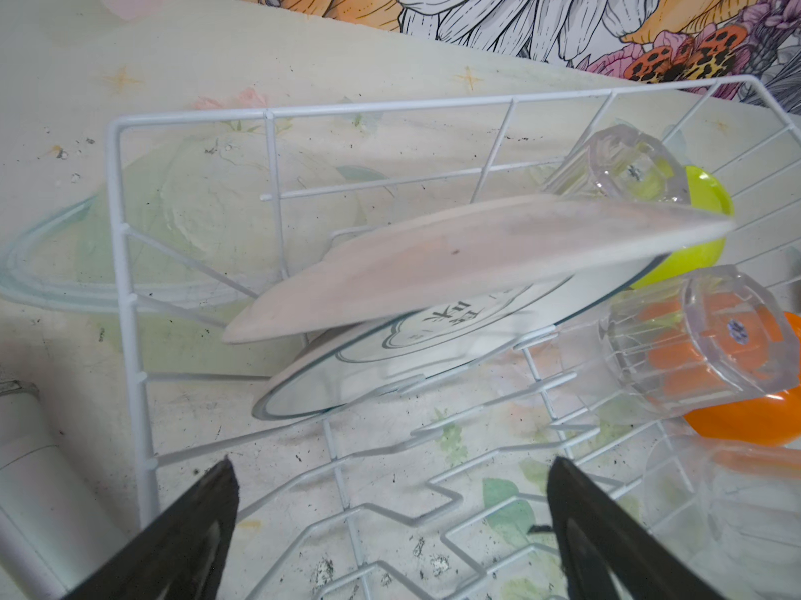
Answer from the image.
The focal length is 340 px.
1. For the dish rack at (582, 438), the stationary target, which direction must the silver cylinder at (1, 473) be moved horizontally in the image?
right
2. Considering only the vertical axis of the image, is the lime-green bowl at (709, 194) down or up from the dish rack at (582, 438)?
up
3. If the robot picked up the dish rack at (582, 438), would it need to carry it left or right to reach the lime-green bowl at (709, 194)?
right
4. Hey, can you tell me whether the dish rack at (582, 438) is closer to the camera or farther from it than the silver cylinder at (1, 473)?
farther
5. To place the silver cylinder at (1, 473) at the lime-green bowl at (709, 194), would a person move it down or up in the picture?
up
